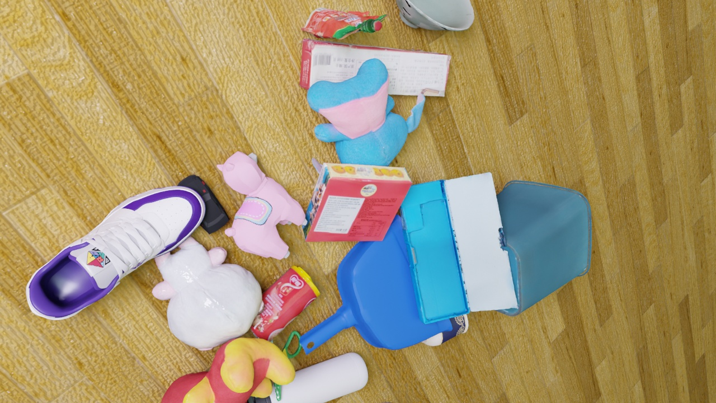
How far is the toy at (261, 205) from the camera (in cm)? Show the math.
Edge pixels: (217, 167), (288, 246)
Real size ≈ 15.8 cm
Size in pixels = sqrt((288 - 217)^2 + (246 - 167)^2) = 106 px
Focal length ≈ 510 px
Distance from the camera = focal length * real size / size in pixels = 510 * 15.8 / 106 = 76.0 cm
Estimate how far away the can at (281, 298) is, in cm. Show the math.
Edge pixels: (251, 331), (310, 276)
Real size ≈ 13.1 cm
Size in pixels = sqrt((310 - 251)^2 + (331 - 276)^2) = 81 px
Distance from the camera = focal length * real size / size in pixels = 510 * 13.1 / 81 = 82.5 cm
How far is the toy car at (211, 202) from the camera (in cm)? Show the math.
Edge pixels: (186, 177), (219, 229)
Real size ≈ 8.9 cm
Size in pixels = sqrt((219 - 186)^2 + (229 - 177)^2) = 62 px
Distance from the camera = focal length * real size / size in pixels = 510 * 8.9 / 62 = 73.2 cm
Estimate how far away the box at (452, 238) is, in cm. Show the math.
Edge pixels: (443, 180), (468, 313)
Real size ≈ 23.9 cm
Size in pixels = sqrt((468 - 443)^2 + (313 - 180)^2) = 135 px
Distance from the camera = focal length * real size / size in pixels = 510 * 23.9 / 135 = 90.3 cm
